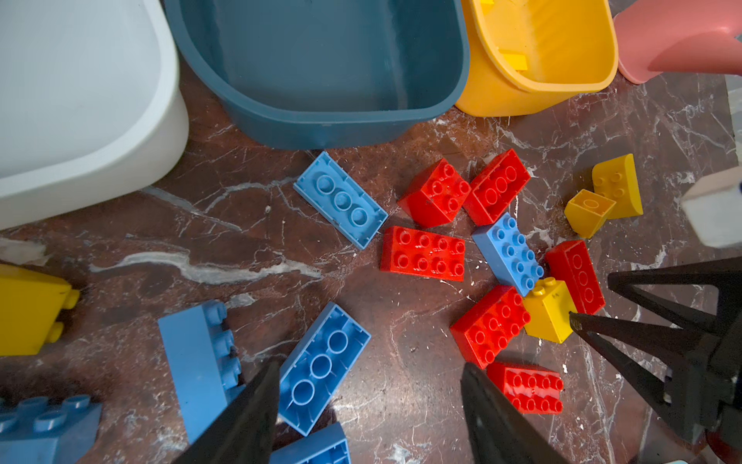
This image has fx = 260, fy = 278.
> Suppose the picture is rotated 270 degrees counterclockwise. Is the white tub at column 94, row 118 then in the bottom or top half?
top
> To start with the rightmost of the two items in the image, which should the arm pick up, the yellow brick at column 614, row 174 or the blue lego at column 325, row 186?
the yellow brick
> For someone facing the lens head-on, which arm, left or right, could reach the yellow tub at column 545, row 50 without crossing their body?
left
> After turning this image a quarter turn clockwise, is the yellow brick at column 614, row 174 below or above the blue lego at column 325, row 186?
below
